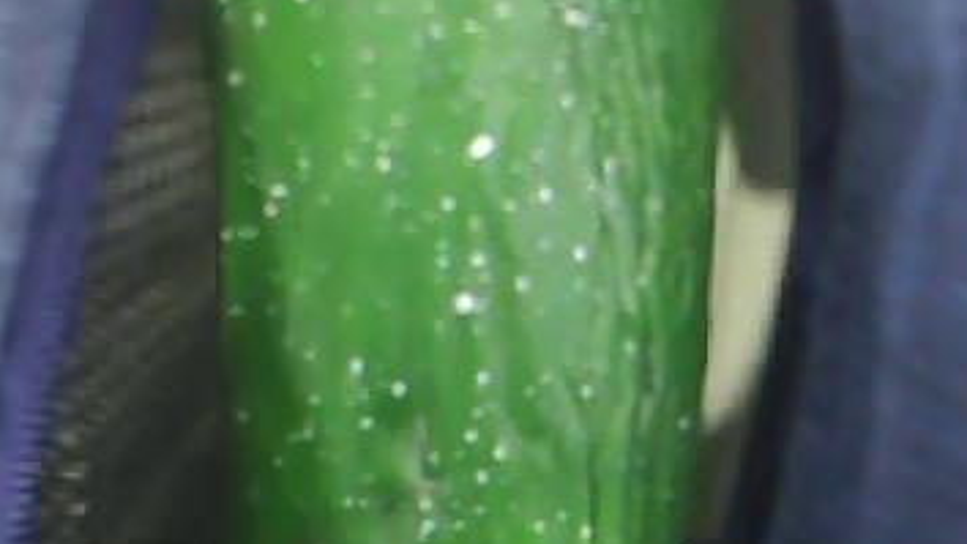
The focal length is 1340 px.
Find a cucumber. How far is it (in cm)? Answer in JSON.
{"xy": [452, 381], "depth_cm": 9.3}
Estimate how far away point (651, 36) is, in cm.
9.4
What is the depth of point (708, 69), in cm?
9.7
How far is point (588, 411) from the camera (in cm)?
9.4
